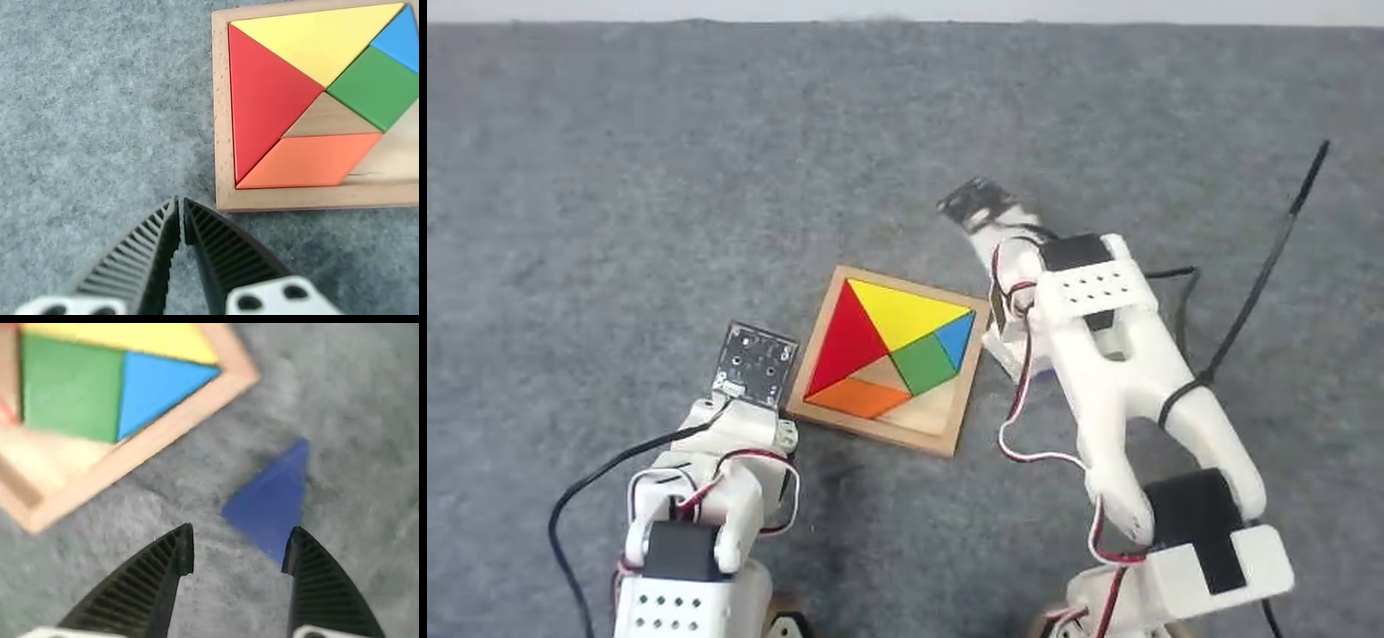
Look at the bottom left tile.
Q: distance between the small light-blue wooden triangle at (159, 389) and the dark blue wooden triangle at (272, 501) (cm)? Number only. -> 6.8
How far back from the lens is the spot at pixel (285, 585) (cm)? Number only. -> 16.8
Less than 21 cm from the camera: is that where the small light-blue wooden triangle at (159, 389) is? True or false? -> true
The spot at pixel (104, 326) or the spot at pixel (87, 506), which one's closer? -> spot at pixel (104, 326)
